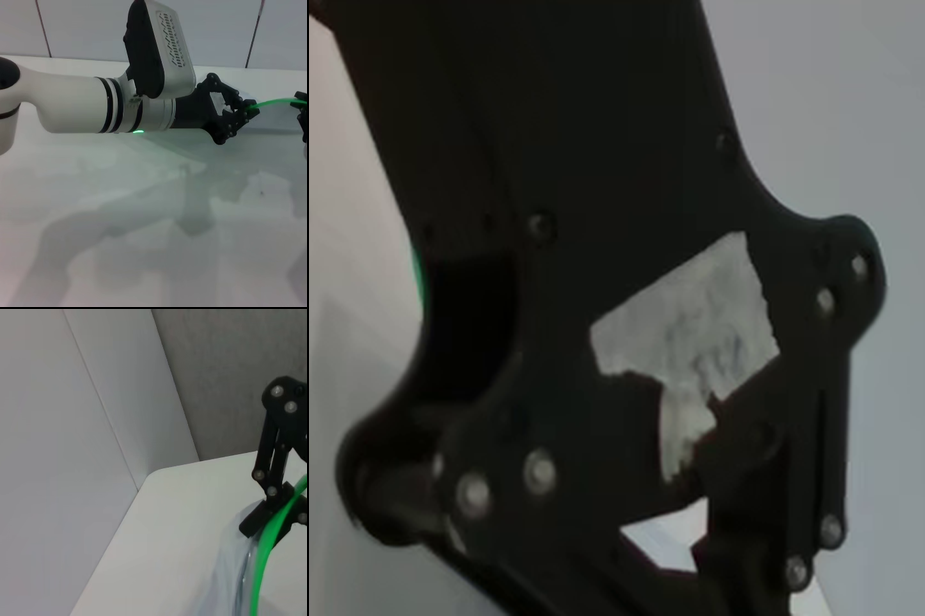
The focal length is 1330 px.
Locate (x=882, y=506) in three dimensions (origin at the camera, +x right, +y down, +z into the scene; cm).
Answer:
(9.9, 7.4, 48.9)

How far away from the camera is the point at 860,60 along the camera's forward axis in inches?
20.22

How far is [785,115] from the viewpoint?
0.537 metres

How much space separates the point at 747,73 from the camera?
552mm

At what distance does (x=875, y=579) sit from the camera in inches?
19.20

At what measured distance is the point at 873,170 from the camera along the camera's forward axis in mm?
505

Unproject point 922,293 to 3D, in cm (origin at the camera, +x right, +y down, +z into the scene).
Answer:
(11.2, -0.6, 48.5)

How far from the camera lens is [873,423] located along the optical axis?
0.495 meters

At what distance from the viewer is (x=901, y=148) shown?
0.497 metres

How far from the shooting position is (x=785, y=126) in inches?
21.13

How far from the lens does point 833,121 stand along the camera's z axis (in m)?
0.520
